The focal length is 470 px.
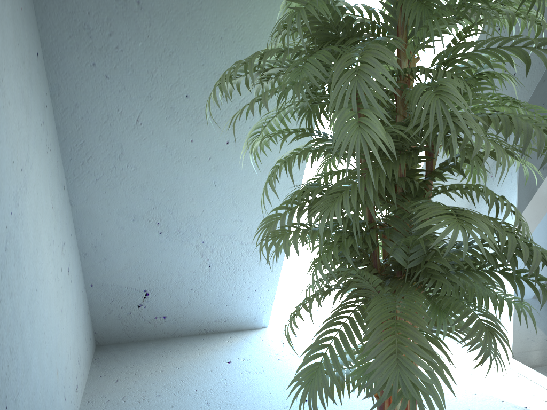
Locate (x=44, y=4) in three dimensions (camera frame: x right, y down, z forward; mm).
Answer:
(-782, -687, 1618)

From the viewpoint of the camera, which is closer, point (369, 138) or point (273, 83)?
point (369, 138)

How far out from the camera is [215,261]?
2693mm

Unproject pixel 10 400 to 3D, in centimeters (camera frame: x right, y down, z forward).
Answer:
(-65, 48, 118)

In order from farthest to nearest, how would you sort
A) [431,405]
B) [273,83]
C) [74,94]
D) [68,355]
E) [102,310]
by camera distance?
[102,310] → [68,355] → [74,94] → [273,83] → [431,405]

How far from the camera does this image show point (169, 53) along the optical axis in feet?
5.99

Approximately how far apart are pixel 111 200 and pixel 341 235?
1323mm

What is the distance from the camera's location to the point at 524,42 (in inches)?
84.8

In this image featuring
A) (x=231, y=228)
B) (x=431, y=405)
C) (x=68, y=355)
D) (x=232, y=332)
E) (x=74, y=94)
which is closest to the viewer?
(x=431, y=405)

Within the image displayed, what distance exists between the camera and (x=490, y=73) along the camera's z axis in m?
1.32

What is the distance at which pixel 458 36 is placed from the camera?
1.31m

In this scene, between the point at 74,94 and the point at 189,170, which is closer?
the point at 74,94

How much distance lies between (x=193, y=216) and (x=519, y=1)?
5.48 ft

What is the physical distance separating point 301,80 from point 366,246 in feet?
1.53

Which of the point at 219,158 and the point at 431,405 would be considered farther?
the point at 219,158

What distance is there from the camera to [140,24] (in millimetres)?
1732

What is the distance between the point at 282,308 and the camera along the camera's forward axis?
354cm

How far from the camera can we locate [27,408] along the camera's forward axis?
1.33m

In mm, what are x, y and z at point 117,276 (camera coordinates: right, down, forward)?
(-858, 395, 2602)

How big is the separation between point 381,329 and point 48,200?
1.30 m

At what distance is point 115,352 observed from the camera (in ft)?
9.43

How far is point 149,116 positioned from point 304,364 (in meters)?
1.25

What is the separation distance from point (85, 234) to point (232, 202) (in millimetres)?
741
